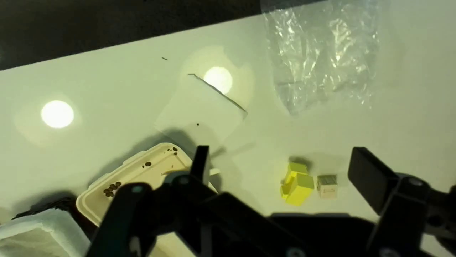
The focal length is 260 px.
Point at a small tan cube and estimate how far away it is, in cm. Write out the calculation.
Pixel: (328, 187)
Endpoints: (327, 174), (327, 198)
Size in the image = 198 − 174 = 24 px
Actual size ≈ 4.4 cm
Distance from the camera = focal length × actual size / size in the image = 260 × 4.4 / 24 = 47.7 cm
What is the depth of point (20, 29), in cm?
127.3
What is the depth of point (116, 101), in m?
0.456
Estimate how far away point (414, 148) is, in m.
0.464
